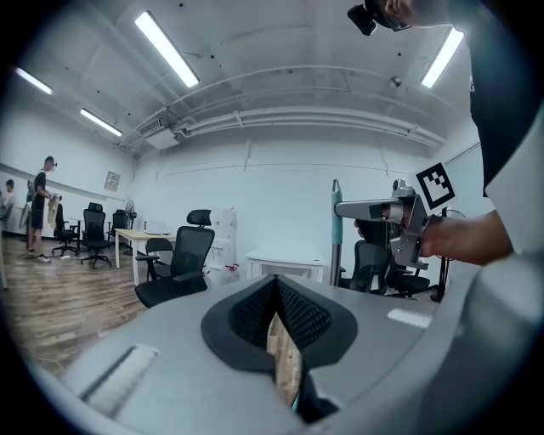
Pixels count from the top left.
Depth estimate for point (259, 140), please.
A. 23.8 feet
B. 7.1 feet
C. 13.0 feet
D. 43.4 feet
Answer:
B
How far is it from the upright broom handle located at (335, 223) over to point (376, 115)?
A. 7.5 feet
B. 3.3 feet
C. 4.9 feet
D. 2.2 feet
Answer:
A
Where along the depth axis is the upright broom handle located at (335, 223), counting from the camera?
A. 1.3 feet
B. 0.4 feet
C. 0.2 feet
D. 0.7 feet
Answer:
D
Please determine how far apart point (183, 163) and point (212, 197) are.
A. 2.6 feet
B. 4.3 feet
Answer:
B
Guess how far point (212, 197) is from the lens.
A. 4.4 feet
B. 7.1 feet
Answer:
B
